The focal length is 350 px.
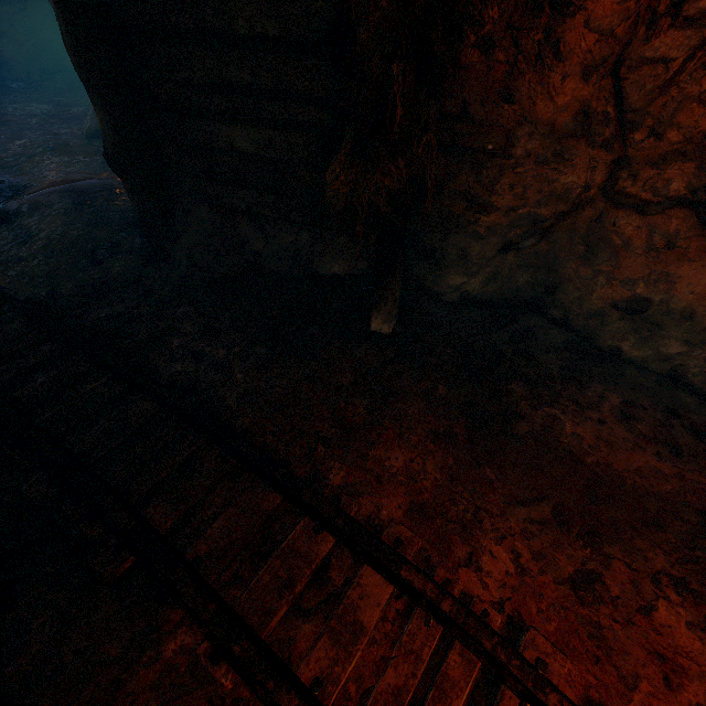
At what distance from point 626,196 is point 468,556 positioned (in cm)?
293

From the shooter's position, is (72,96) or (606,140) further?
(72,96)

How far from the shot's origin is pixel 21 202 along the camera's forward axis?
5.05 m

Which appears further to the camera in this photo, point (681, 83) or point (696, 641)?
point (681, 83)

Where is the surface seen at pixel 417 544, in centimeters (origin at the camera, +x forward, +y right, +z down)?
(204, 37, 111)

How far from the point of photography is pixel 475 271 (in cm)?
369

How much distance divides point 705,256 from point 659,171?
78 centimetres

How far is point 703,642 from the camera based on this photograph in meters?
1.77

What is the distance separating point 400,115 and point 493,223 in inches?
60.5

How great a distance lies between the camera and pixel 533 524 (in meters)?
2.31

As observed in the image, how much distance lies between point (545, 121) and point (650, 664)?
3.28 metres

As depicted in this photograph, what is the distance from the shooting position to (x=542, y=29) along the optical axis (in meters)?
2.17

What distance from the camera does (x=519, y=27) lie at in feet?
7.32

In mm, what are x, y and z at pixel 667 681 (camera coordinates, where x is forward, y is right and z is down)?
(1719, 1533, 1598)

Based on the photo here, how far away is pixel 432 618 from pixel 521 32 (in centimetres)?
347

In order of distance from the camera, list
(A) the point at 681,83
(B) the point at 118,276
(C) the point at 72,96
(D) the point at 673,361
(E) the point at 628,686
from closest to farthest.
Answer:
(E) the point at 628,686, (A) the point at 681,83, (D) the point at 673,361, (B) the point at 118,276, (C) the point at 72,96

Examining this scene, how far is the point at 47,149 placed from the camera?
23.5ft

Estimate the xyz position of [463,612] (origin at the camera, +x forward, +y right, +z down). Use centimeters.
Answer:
(174, 55, 128)

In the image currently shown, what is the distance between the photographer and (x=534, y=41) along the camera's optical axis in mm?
2227

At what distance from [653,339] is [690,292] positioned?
0.47 meters

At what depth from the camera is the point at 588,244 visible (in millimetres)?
3104

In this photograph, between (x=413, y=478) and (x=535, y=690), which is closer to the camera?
(x=535, y=690)

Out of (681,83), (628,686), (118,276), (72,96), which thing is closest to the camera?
(628,686)
